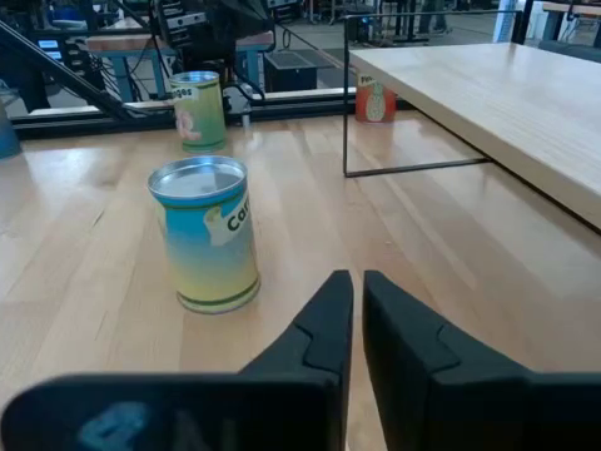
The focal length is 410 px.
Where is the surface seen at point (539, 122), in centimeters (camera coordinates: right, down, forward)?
(12.8, -5.6, 20.9)

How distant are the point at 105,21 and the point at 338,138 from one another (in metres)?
1.840

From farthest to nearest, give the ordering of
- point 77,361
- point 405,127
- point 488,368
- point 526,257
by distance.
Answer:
point 405,127
point 526,257
point 77,361
point 488,368

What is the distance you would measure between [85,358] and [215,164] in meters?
0.160

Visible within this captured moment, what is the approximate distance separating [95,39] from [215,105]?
1514mm

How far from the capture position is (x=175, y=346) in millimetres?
282

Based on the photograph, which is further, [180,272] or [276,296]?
[276,296]

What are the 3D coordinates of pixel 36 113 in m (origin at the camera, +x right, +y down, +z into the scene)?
(-0.455, -0.194, 0.716)

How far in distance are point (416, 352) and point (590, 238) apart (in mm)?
399

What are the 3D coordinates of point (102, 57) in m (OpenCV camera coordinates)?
(-0.850, -0.723, 1.764)

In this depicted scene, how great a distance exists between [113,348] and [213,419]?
0.284m

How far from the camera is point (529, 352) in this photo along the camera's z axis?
0.261 metres

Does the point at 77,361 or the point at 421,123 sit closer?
the point at 77,361

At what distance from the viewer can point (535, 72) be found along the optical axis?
31.5 cm

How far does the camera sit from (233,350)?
0.906ft

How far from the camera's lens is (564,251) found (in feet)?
1.159

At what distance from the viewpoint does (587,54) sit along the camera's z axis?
3013 mm

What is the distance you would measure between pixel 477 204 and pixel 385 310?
39.4cm

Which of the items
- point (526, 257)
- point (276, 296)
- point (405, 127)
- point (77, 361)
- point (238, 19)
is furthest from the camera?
point (405, 127)

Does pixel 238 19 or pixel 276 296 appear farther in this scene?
pixel 238 19

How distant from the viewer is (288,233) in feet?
1.305

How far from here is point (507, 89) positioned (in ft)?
0.888

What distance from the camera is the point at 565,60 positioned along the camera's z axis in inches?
13.83
